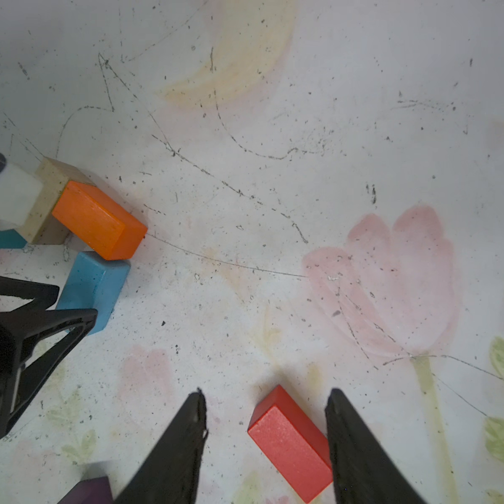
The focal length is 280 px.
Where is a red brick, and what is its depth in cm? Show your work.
Position in the image: (288, 439)
Opposite edges: (271, 462), (315, 425)
Apparent size = sqrt((315 - 271)**2 + (462 - 425)**2) = 57 px
Physical size ~ 3.7 cm
Distance = focal length * physical size / apparent size = 280 * 3.7 / 57 = 18.2 cm
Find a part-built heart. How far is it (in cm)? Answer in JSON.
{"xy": [99, 221], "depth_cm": 21.2}
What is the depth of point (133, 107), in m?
0.240
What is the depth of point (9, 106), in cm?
26.3
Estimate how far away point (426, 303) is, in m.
0.200
